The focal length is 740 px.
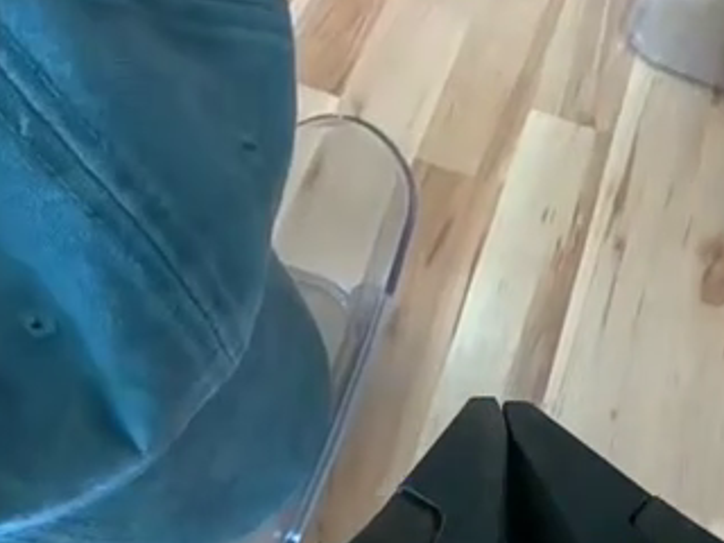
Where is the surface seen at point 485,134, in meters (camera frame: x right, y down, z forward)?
(0.061, -0.067, 0.358)

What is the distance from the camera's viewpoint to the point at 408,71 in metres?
0.372

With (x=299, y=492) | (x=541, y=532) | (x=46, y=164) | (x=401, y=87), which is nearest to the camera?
(x=541, y=532)

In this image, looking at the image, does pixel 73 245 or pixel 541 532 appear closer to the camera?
pixel 541 532

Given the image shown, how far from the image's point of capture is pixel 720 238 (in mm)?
335

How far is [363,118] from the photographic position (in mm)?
360

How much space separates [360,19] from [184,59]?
25.2 cm

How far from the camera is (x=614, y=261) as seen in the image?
1.083 feet

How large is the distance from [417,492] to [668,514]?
0.082ft

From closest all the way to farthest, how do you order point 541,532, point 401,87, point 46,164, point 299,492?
point 541,532 < point 46,164 < point 299,492 < point 401,87

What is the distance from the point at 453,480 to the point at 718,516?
262mm

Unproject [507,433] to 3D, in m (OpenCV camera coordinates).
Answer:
(0.018, 0.020, 0.090)

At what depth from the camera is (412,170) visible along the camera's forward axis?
1.144 ft

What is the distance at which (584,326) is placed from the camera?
12.48 inches

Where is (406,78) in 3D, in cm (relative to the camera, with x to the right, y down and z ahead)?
(2.3, -9.6, 37.1)

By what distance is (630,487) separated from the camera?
0.074 m

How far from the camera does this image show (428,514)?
0.223 feet

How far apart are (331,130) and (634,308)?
0.541ft

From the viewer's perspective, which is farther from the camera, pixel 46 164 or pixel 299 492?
pixel 299 492

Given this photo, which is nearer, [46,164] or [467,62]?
[46,164]

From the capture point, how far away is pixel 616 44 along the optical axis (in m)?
0.382

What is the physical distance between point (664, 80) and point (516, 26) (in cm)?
8.2

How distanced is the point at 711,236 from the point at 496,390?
5.22 inches
